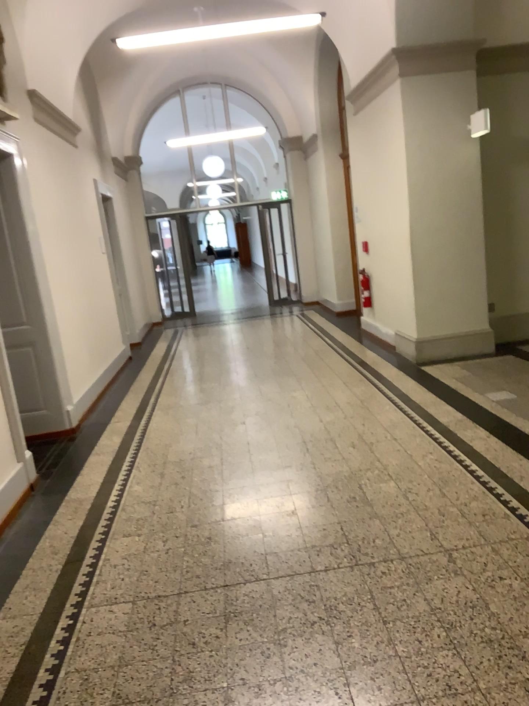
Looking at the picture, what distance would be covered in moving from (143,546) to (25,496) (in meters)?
1.18

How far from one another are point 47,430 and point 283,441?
6.53 feet

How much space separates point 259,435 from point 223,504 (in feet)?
3.58

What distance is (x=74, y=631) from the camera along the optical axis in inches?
94.6

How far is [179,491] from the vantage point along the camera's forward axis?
11.9 feet

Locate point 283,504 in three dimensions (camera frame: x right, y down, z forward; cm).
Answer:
(10, 86, 328)

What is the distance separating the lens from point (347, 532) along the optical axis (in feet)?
9.53

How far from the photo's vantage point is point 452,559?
8.41 ft

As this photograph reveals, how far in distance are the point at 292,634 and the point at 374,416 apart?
2474 millimetres

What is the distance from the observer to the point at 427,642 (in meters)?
2.10

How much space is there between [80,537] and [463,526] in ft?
6.51

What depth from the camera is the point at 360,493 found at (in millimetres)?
3307

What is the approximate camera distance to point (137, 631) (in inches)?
92.7

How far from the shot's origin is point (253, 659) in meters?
2.13

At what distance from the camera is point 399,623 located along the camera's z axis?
7.26 feet

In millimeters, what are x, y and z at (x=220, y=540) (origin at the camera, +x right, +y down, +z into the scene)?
(-228, 955, 2975)

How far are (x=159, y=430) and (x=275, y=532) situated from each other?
2.07m

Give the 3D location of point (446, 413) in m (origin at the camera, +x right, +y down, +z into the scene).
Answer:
(1.35, 0.47, 4.39)
